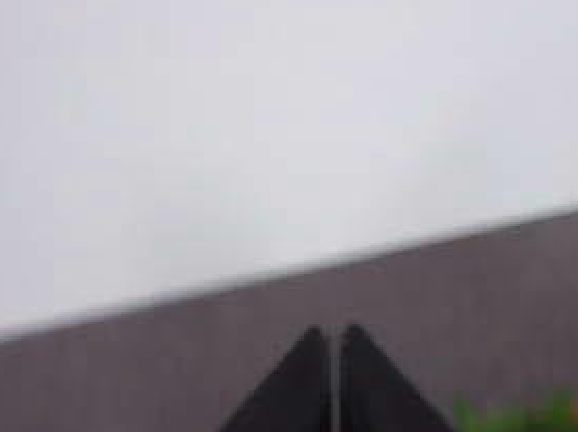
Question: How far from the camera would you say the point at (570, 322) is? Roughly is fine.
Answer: Approximately 71 centimeters

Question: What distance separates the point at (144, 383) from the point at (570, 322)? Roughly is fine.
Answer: Approximately 32 centimeters

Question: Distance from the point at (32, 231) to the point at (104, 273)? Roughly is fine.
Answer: Approximately 7 centimeters

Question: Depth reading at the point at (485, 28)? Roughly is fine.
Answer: Approximately 76 centimeters

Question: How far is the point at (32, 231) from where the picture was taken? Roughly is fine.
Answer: Approximately 76 centimeters

